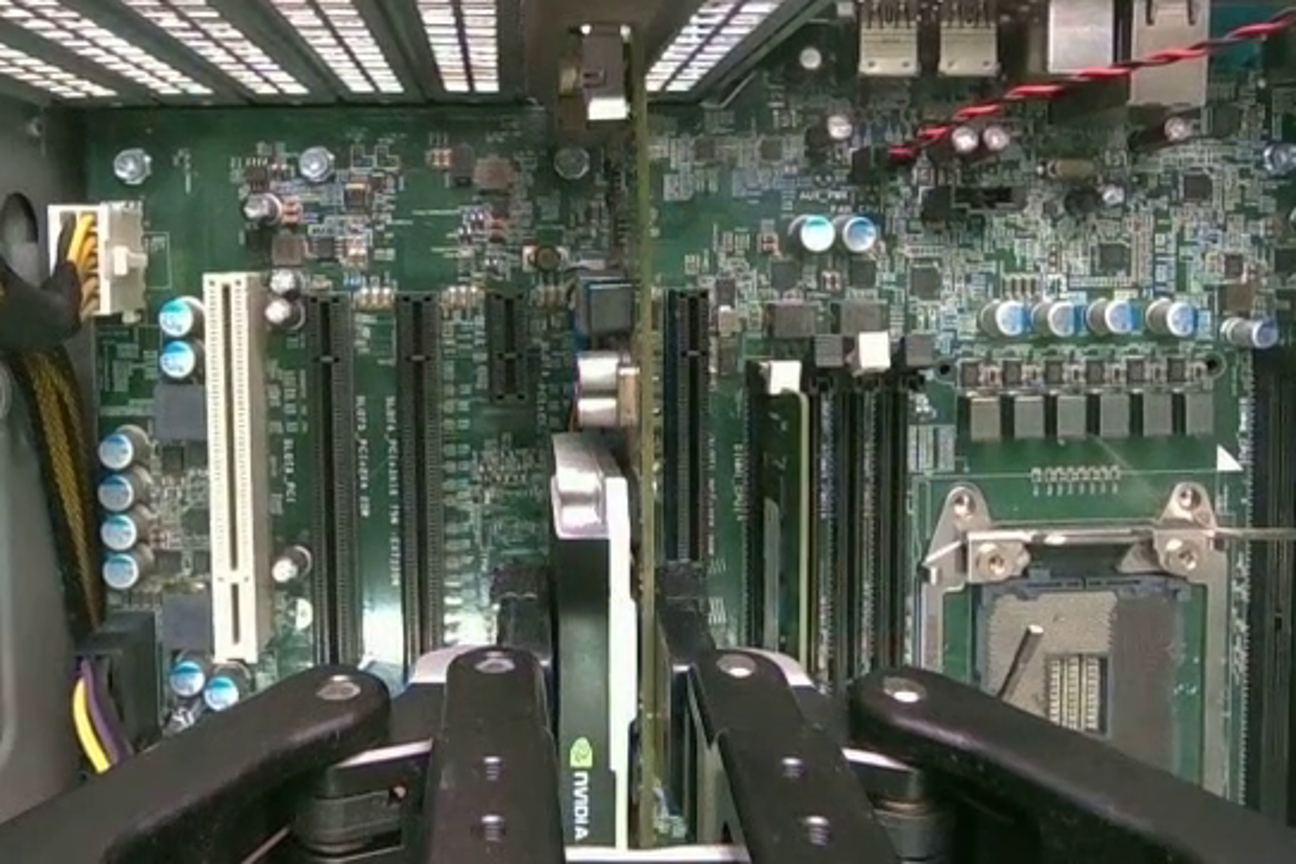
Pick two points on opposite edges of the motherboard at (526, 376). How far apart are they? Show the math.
Real size: about 27.5 cm
Edges: (97, 350), (1252, 421)
Size in pixels = sqrt((1252 - 97)^2 + (421 - 350)^2) = 1157 px
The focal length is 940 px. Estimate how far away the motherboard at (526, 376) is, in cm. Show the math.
Depth = focal length * real size / size in pixels = 940 * 27.5 / 1157 = 22.3 cm
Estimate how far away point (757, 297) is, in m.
0.220
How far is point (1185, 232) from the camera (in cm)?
22.3
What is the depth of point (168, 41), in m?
0.153
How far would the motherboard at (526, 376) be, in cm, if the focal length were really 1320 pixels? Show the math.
Depth = focal length * real size / size in pixels = 1320 * 27.5 / 1157 = 31.4 cm
